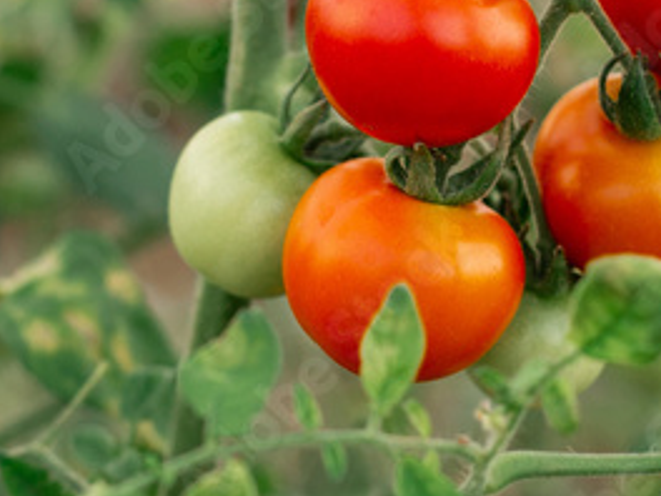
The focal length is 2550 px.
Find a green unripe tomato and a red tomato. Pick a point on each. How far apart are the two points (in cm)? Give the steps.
Green unripe tomato: pixel (236, 204), depth: about 45.9 cm
Red tomato: pixel (396, 254), depth: about 42.3 cm
Difference in the image plane: about 3.0 cm
Depth difference = 45.9 - 42.3 = 3.6 cm
Total distance = sqrt(difference in the image plane^2 + depth difference^2) = sqrt(3.0^2 + 3.6^2) = 4.7 cm
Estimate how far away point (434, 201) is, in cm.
43.2
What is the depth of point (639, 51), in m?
0.447
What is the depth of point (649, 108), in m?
0.438
